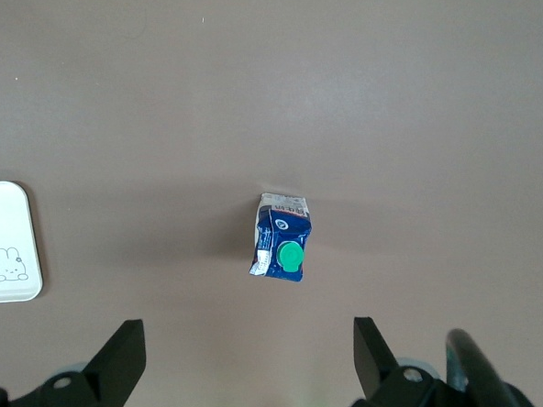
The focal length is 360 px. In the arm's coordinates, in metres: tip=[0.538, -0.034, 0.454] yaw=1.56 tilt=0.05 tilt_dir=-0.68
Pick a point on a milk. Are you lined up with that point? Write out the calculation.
Milk: at (282, 239)
Going straight down, the gripper lands at: (271, 188)
Offset right in the image ~ 0.016 m
Offset up in the image ~ -0.034 m
Image right, in the arm's axes = (cos(yaw), sin(yaw)) = (cos(1.56), sin(1.56)) = (0.011, 1.000)
Image up, in the arm's axes = (-sin(yaw), cos(yaw)) = (-1.000, 0.011)
Move = offset right * image right + offset up * image up = 0.016 * (0.011, 1.000) + (-0.034) * (-1.000, 0.011) = (0.034, 0.016) m
Goal = tip + move = (0.538, -0.034) + (0.034, 0.016) = (0.572, -0.018) m
Length of the move = sqrt(0.034**2 + 0.016**2) = 0.038 m
Lined up (within 0.02 m)? 0.038 >= 0.02, so no
